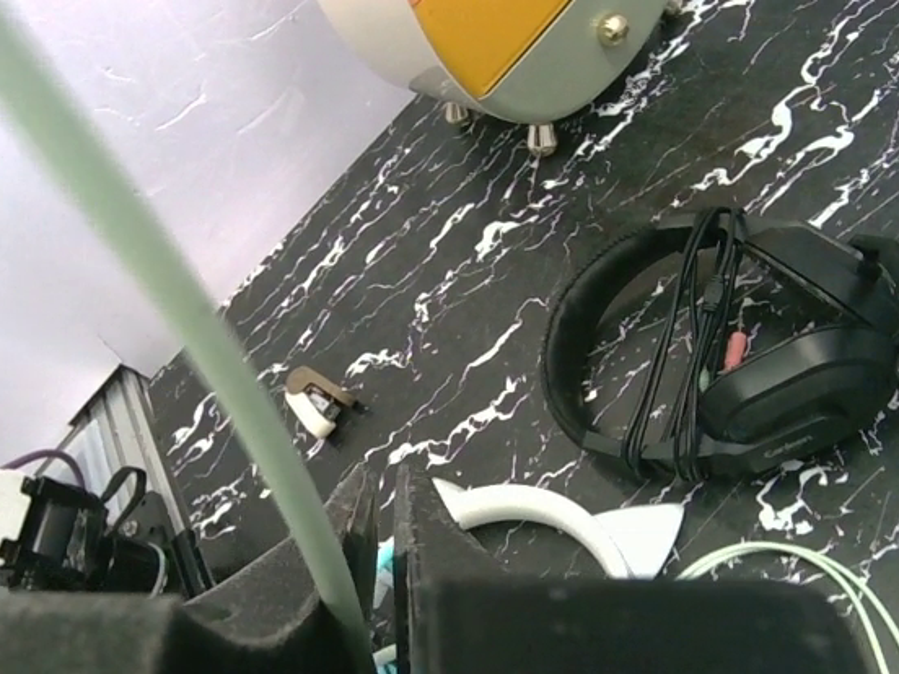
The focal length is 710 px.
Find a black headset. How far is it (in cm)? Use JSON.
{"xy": [758, 414], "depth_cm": 31.8}
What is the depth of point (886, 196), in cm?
39.7
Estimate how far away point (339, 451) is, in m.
0.553
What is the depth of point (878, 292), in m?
0.313
